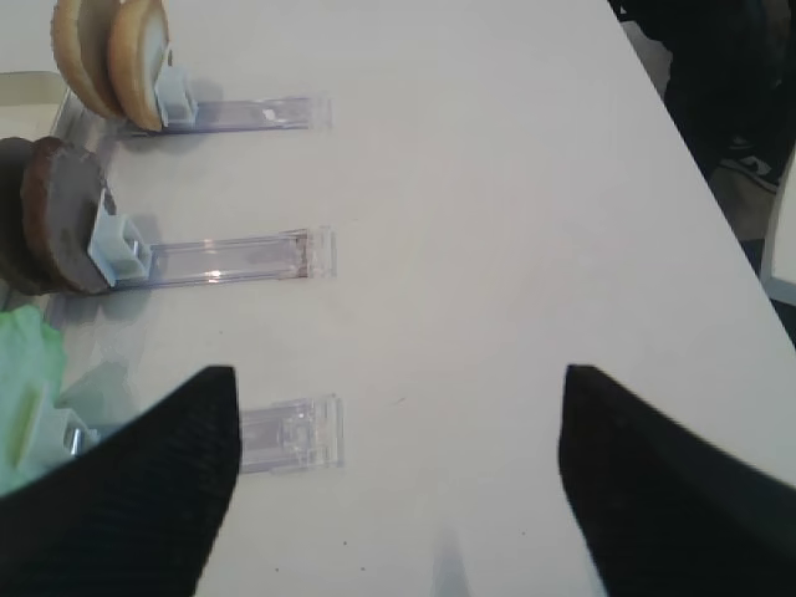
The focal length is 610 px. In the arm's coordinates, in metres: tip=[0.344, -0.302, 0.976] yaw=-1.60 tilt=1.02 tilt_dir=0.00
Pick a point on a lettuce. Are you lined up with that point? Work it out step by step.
Lettuce: at (24, 386)
Spot straight below the gripper: (409, 590)
Error right in the picture ~ -0.180 m
Error up in the picture ~ 0.077 m
Picture right, in the arm's axes = (cos(yaw), sin(yaw)) = (cos(-1.60), sin(-1.60)) = (-0.029, -1.000)
Picture up, in the arm's axes = (-sin(yaw), cos(yaw)) = (1.000, -0.029)
Move = error right * picture right + error up * picture up = -0.180 * (-0.029, -1.000) + 0.077 * (1.000, -0.029) = (0.082, 0.178) m
Target = tip + move = (0.344, -0.302) + (0.082, 0.178) = (0.426, -0.124) m
Distance to move = sqrt(0.082**2 + 0.178**2) = 0.196 m
Lined up (within 0.02 m)? 0.196 >= 0.02, so no
